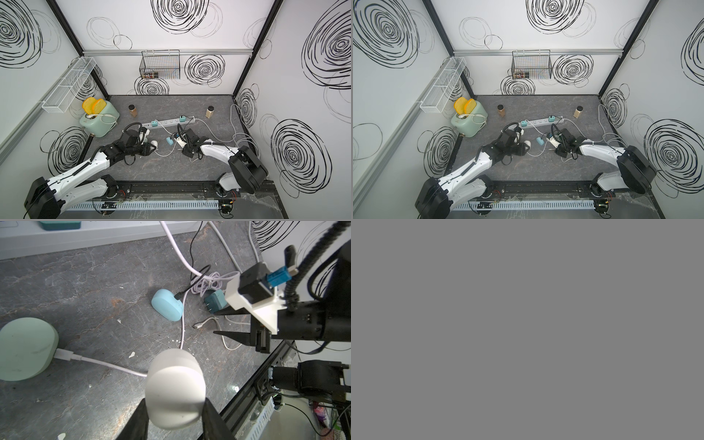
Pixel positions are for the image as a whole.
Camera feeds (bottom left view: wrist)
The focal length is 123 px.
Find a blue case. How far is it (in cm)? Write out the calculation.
Position in the image: (168, 307)
Edge pixels: (155, 294), (181, 315)
Span in the image = sqrt((181 - 155)^2 + (315 - 294)^2) = 33 px
Physical span: about 5.7 cm
Depth = focal length * physical span / span in the image = 123 * 5.7 / 33 = 21.2 cm
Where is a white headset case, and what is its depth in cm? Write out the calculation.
Position in the image: (175, 385)
Edge pixels: (145, 389), (205, 389)
Span in the image = 205 - 145 = 60 px
Physical span: about 3.9 cm
Depth = focal length * physical span / span in the image = 123 * 3.9 / 60 = 8.0 cm
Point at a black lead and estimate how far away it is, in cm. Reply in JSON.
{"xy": [191, 287], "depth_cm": 25.9}
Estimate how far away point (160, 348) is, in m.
0.222
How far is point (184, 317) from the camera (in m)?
0.260
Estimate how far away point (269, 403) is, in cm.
37.4
